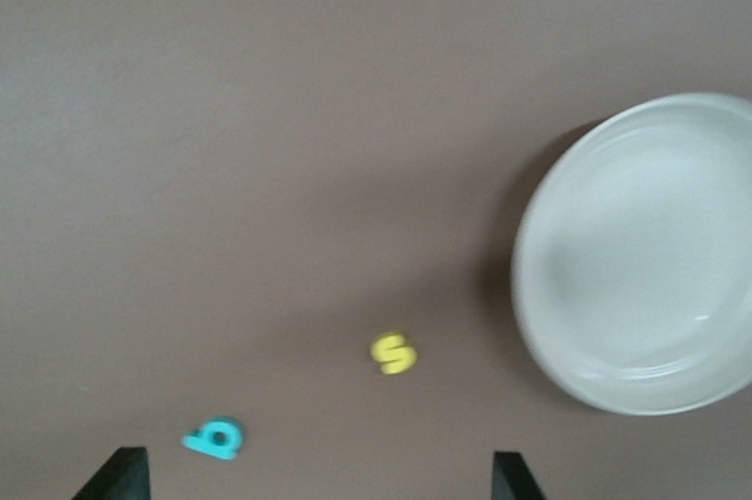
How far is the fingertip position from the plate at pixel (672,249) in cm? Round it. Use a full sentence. The Euclidean distance from the gripper fingertips to the plate is 30 cm.
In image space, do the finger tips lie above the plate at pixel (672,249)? No.
